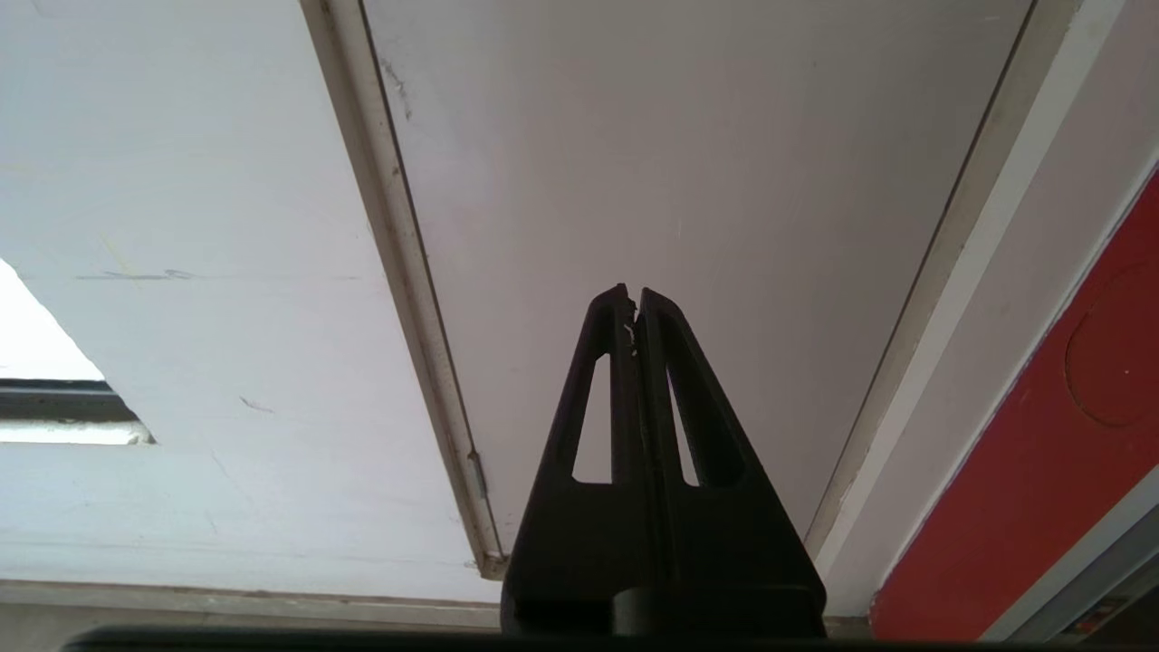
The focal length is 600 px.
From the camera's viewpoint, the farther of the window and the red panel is the window.
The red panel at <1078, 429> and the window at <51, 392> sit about 1.306 meters from each other.
